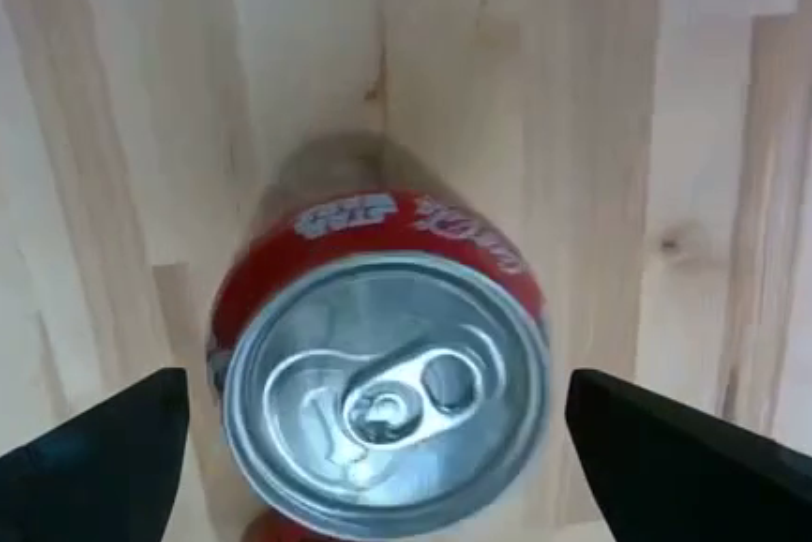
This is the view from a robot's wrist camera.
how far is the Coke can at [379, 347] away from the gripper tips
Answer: Roughly 17 mm.
